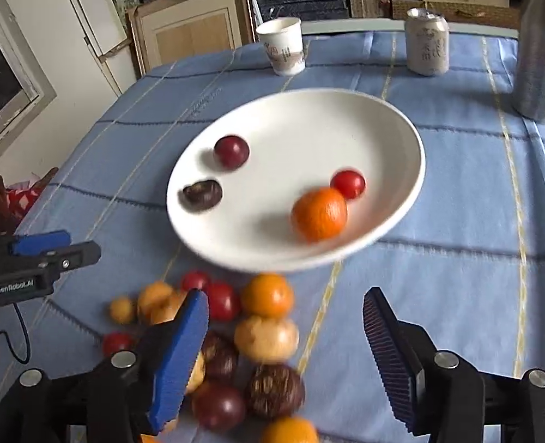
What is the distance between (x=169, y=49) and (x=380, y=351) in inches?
62.60

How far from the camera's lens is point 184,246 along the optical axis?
331 mm

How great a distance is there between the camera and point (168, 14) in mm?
1249

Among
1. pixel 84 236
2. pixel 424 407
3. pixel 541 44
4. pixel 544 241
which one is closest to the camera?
pixel 424 407

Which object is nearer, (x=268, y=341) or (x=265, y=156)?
(x=268, y=341)

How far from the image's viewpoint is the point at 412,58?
1.343 ft

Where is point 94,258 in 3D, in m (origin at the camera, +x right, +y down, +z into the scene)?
(-0.142, 0.030, 0.240)

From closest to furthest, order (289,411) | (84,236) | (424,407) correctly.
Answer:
(424,407)
(289,411)
(84,236)

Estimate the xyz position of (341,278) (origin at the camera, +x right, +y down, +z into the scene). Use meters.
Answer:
(0.055, 0.046, 0.263)

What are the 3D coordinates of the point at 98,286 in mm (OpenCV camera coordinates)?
(-191, 72, 329)

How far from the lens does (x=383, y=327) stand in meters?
0.097

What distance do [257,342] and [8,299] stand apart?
0.539 ft

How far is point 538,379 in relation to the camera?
0.059 metres

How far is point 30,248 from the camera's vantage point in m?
0.241

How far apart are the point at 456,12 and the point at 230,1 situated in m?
0.889

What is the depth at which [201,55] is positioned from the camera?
66.0 centimetres

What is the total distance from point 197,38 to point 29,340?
135.0cm

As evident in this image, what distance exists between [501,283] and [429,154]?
160mm

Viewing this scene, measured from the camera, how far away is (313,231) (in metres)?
0.257

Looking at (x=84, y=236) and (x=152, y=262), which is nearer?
(x=152, y=262)

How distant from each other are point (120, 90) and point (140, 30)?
0.316m

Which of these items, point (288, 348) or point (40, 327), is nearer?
point (288, 348)

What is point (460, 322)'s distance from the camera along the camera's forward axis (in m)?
0.211
